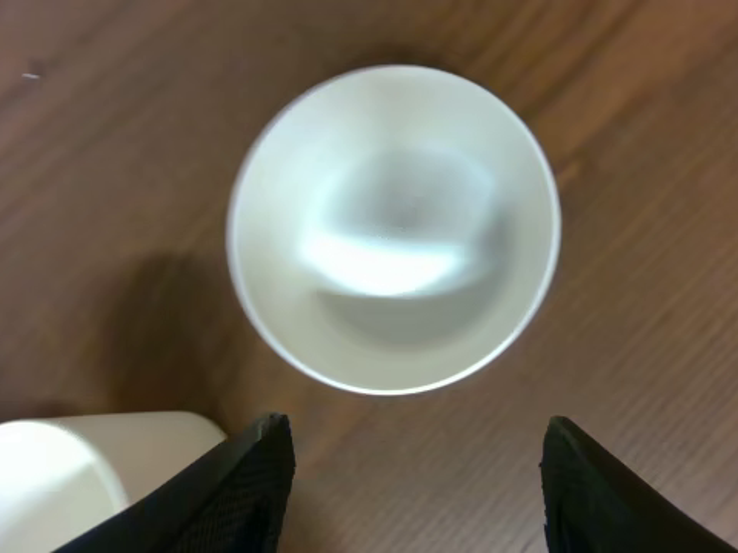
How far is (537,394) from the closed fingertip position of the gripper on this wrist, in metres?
0.124

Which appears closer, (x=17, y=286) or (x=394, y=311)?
(x=394, y=311)

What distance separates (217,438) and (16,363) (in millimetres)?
121

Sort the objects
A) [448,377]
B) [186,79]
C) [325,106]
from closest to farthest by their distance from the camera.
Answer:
[448,377] → [325,106] → [186,79]

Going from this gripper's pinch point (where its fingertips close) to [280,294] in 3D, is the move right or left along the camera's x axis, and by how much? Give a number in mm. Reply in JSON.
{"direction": "left", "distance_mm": 44}

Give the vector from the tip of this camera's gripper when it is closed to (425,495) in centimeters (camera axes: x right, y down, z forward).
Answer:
(1.6, 5.8, 11.4)

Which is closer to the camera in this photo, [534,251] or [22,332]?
[534,251]

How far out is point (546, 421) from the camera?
0.199m

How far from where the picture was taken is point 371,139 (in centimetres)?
22.5

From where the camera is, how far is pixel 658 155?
20.0cm

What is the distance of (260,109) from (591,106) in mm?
154

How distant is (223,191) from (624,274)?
0.612ft

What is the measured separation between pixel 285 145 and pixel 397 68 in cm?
5.6

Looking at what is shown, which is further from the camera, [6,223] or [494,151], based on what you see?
[6,223]

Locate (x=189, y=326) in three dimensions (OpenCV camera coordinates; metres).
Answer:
(-0.084, 0.024, 0.243)

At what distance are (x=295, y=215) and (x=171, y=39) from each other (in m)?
0.124

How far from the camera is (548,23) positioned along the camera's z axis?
0.217 meters

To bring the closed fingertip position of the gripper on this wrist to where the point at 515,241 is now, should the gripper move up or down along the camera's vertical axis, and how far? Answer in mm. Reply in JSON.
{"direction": "up", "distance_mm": 49}

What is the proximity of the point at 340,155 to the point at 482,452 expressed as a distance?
143 millimetres

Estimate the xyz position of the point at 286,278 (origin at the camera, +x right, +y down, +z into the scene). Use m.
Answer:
(-0.035, 0.001, 0.219)

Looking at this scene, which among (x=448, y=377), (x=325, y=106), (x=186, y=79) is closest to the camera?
(x=448, y=377)

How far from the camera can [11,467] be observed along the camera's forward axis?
0.556 feet

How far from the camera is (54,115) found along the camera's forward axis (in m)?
0.276

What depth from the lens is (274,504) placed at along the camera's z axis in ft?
0.290

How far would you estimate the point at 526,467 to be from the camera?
199mm

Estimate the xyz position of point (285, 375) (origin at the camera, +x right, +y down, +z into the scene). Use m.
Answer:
(-0.037, 0.045, 0.229)

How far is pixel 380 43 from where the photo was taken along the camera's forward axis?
235mm
